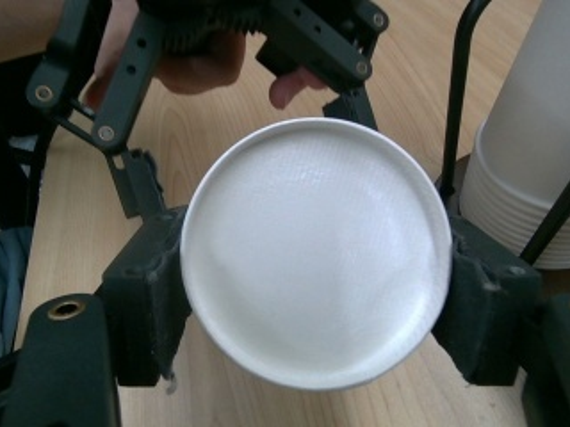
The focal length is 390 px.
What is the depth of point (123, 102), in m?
0.13
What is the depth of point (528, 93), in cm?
14.8
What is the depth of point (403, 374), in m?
0.19
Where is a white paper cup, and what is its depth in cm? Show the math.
Location: (316, 235)
Opposite edges: (316, 120), (316, 388)
Span in the image = 388 - 120 = 268 px
Real span: about 5.4 cm
Depth = focal length * real span / span in the image = 390 * 5.4 / 268 = 7.9 cm
